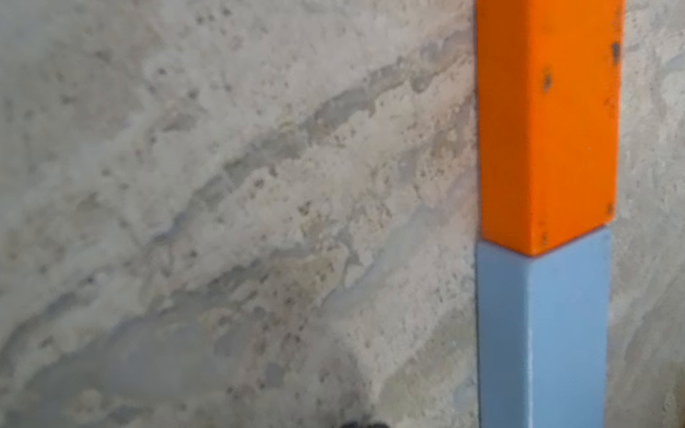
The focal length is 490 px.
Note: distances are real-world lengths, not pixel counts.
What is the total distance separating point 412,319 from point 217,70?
0.199 ft

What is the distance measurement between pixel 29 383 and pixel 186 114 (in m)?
0.039

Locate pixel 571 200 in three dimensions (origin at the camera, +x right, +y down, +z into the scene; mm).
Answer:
(47, -3, 99)

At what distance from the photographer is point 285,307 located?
0.088 metres

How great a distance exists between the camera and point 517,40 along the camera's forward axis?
0.283 ft

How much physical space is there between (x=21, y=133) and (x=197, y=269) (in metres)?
0.029

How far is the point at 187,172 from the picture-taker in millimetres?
74

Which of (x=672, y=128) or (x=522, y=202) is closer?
(x=522, y=202)

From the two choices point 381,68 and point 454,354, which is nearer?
point 381,68

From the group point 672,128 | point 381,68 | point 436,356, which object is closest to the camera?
point 381,68

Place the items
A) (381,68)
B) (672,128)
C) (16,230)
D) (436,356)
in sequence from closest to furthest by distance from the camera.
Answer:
(16,230)
(381,68)
(436,356)
(672,128)

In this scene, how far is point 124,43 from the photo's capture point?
0.065m

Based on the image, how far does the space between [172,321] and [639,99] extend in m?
0.128

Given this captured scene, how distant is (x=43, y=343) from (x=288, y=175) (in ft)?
0.131

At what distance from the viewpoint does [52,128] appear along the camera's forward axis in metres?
0.064

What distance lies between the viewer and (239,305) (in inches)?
3.27

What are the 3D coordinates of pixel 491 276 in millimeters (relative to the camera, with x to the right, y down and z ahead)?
(32, 12, 105)

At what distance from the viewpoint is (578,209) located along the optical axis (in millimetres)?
101

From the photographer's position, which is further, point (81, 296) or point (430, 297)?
point (430, 297)

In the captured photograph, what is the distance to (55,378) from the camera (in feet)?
0.235

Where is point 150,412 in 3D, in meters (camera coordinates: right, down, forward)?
(-0.029, 0.028, 0.080)

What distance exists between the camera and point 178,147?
72 millimetres

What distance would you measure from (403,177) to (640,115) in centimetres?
8.3
